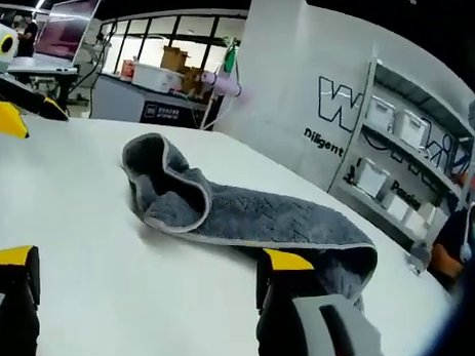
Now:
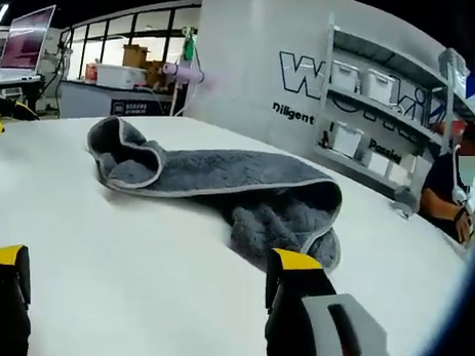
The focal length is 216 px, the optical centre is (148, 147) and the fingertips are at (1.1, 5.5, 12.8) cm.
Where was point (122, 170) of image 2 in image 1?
[163, 207]
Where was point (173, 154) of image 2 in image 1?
[219, 190]
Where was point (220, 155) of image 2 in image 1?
[268, 200]
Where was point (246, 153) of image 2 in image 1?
[295, 201]
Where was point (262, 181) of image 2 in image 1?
[309, 239]
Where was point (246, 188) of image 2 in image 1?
[293, 245]
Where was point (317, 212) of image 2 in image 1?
[352, 276]
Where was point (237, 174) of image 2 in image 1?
[284, 227]
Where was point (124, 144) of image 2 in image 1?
[168, 172]
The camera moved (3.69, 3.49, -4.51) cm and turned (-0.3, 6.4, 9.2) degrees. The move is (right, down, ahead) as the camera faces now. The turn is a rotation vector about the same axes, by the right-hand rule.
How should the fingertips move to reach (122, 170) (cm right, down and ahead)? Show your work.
In image 1: (163, 207)
Lens distortion: small
Without the rotation = (163, 207) rotated by (0.3, -6.4, -9.2) degrees = (148, 204)
Disparity in y = 204 - 170 = 34 px
Pixels from centre = 204 - 147 = 57 px
Depth = (focal length · move down - pixels from centre · move ahead) / disparity = (216 · 3.49 - 57 · (-4.51)) / 34 = (753.84 - (-257.07)) / 34 = 1010.91 / 34 = 29.7 cm
Right of the camera = (x - centre x) · depth / focal length = (122 - 148) · 29.7 / 216 = -3.6 cm
Down from the camera = (y - centre y) · depth / focal length = (170 - 147) · 29.7 / 216 = 3.2 cm
From the fingertips = (right, down, depth) - fingertips = (-3.6, 3.2, 29.7) - (1.1, 5.5, 12.8) = (-4.7, -2.3, 16.9) cm
Would closing now pinch that exact spot? no
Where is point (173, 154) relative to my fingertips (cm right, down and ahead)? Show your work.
In image 1: (219, 190)
Lens distortion: too large to triangulate
Estimated depth ≈ 35.5 cm
Right of the camera = (x - centre x) · depth / focal length = (173 - 148) · 35.5 / 216 = 4.1 cm
Down from the camera = (y - centre y) · depth / focal length = (154 - 147) · 35.5 / 216 = 1.2 cm
From the fingertips = (right, down, depth) - fingertips = (4.1, 1.2, 35.5) - (1.1, 5.5, 12.8) = (3.0, -4.3, 22.7) cm
Would closing now pinch that exact spot? no
